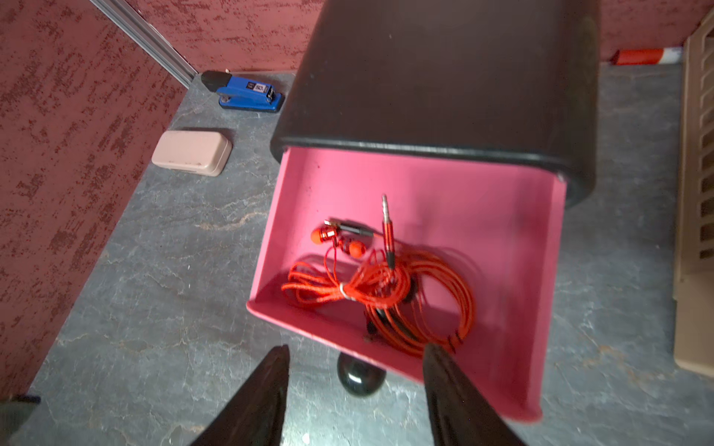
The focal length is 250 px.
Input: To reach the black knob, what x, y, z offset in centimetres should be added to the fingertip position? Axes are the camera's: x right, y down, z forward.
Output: (0.5, 3.4, 4.8)
